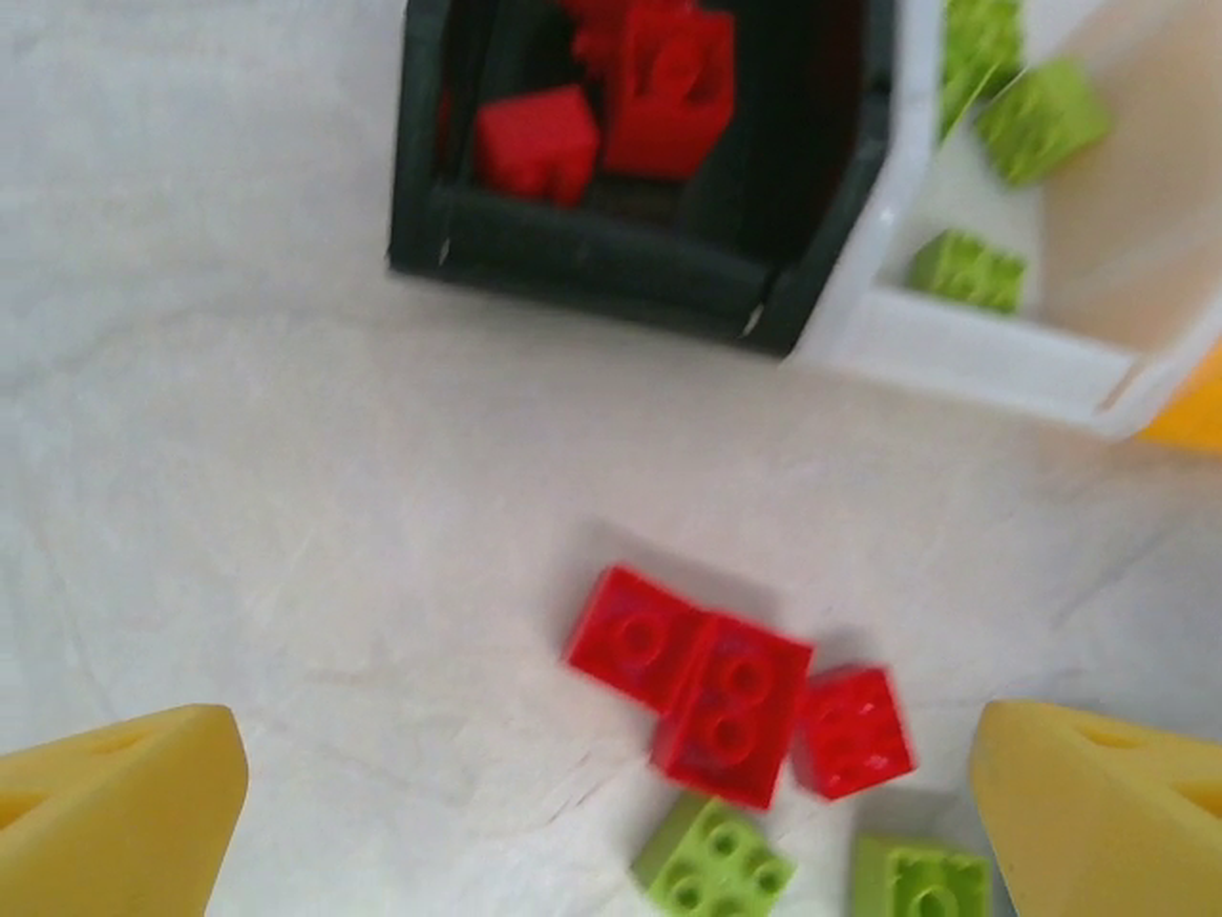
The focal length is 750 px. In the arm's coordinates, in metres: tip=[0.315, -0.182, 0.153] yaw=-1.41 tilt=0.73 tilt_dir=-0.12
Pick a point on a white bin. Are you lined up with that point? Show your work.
White bin: pixel (1117, 234)
Going straight down, the gripper lands at: (493, 690)
Error right in the image ≈ 0.203 m
Error up in the image ≈ 0.146 m
Image right, in the arm's axes = (cos(yaw), sin(yaw)) = (cos(-1.41), sin(-1.41)) = (0.160, -0.987)
Image up, in the arm's axes = (-sin(yaw), cos(yaw)) = (0.987, 0.160)
Move = error right * image right + error up * image up = 0.203 * (0.160, -0.987) + 0.146 * (0.987, 0.160) = (0.177, -0.177) m
New position = tip + move = (0.315, -0.182) + (0.177, -0.177) = (0.492, -0.359) m
Distance to move = sqrt(0.177^2 + (-0.177)^2) = 0.250 m
Lined up (within 0.02 m)? 0.250 >= 0.02, so no
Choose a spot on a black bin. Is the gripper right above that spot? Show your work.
Black bin: pixel (728, 253)
Going straight down, the gripper lands at: (493, 690)
Error right in the image ≈ 0.058 m
Error up in the image ≈ 0.118 m
Image right, in the arm's axes = (cos(yaw), sin(yaw)) = (cos(-1.41), sin(-1.41)) = (0.160, -0.987)
Image up, in the arm's axes = (-sin(yaw), cos(yaw)) = (0.987, 0.160)
Move = error right * image right + error up * image up = 0.058 * (0.160, -0.987) + 0.118 * (0.987, 0.160) = (0.126, -0.038) m
New position = tip + move = (0.315, -0.182) + (0.126, -0.038) = (0.441, -0.220) m
Distance to move = sqrt(0.126^2 + (-0.038)^2) = 0.132 m
Lined up (within 0.02 m)? 0.132 >= 0.02, so no
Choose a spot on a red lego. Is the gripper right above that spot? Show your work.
Red lego: pixel (537, 142)
Going straight down, the gripper lands at: (493, 690)
Error right in the image ≈ 0.005 m
Error up in the image ≈ 0.153 m
Image right, in the arm's axes = (cos(yaw), sin(yaw)) = (cos(-1.41), sin(-1.41)) = (0.160, -0.987)
Image up, in the arm's axes = (-sin(yaw), cos(yaw)) = (0.987, 0.160)
Move = error right * image right + error up * image up = 0.005 * (0.160, -0.987) + 0.153 * (0.987, 0.160) = (0.152, 0.020) m
New position = tip + move = (0.315, -0.182) + (0.152, 0.020) = (0.467, -0.162) m
Distance to move = sqrt(0.152^2 + 0.020^2) = 0.153 m
Lined up (within 0.02 m)? 0.153 >= 0.02, so no
